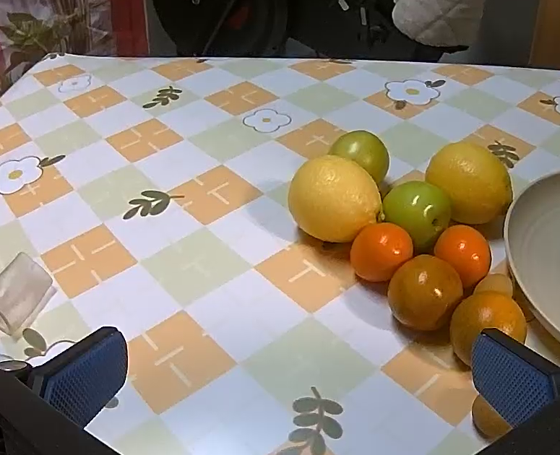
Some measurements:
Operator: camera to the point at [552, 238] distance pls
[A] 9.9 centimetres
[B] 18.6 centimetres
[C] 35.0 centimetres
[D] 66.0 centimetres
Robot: [C]
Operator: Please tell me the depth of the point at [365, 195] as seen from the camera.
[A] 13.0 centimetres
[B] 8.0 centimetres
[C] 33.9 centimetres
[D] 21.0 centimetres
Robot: [C]
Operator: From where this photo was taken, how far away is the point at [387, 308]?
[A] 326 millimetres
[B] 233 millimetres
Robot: [A]
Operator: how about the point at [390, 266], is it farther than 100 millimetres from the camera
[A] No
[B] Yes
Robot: [B]
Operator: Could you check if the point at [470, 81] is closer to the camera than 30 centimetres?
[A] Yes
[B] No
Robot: [B]
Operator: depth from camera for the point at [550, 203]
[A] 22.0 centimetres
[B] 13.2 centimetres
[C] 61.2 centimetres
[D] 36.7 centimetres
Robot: [D]
